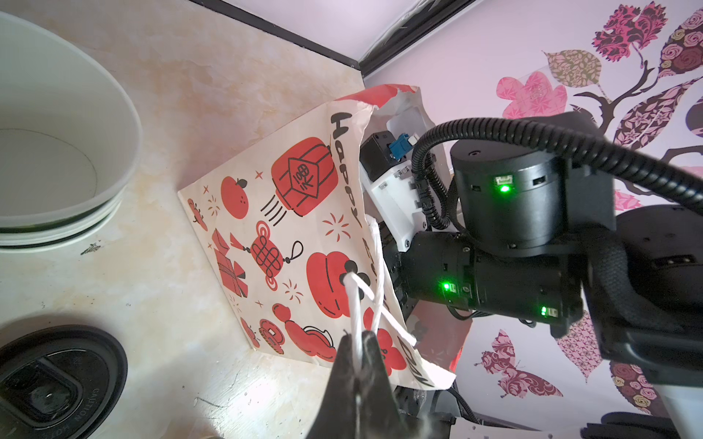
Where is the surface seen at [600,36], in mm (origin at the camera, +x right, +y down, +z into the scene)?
(446, -293, 446)

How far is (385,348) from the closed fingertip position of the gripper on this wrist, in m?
0.103

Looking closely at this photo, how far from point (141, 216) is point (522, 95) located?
2.250ft

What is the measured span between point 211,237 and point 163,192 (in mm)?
78

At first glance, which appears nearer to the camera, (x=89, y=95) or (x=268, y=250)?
(x=89, y=95)

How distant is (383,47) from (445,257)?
66.2cm

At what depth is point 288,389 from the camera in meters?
0.348

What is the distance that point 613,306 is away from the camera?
11.6cm

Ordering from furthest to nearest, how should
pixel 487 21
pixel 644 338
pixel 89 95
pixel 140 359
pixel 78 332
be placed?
1. pixel 487 21
2. pixel 140 359
3. pixel 78 332
4. pixel 89 95
5. pixel 644 338

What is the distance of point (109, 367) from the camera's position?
0.675ft

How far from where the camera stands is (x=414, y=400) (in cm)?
53.5

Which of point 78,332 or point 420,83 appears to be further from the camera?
point 420,83

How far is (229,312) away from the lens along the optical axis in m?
0.309

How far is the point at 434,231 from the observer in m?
0.198

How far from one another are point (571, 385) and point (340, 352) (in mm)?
778

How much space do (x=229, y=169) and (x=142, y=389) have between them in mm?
218

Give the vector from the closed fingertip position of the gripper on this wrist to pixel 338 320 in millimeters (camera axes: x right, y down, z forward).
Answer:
(-13, 33, 103)

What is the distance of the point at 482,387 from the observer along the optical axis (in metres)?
0.693

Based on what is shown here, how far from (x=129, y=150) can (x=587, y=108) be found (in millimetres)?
679

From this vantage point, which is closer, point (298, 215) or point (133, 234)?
point (298, 215)

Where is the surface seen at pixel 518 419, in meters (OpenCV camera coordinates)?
(0.433, 0.523, 0.652)

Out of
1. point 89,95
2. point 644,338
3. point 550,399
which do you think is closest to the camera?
point 644,338

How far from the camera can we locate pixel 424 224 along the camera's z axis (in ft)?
0.669

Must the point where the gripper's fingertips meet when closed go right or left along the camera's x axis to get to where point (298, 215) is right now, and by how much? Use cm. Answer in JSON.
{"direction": "left", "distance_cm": 4.2}

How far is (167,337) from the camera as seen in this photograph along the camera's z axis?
0.850 ft

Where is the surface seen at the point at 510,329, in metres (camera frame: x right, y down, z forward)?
(0.393, 0.287, 0.624)

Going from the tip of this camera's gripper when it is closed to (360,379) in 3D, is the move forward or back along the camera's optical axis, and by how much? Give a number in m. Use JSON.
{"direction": "back", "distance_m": 0.025}
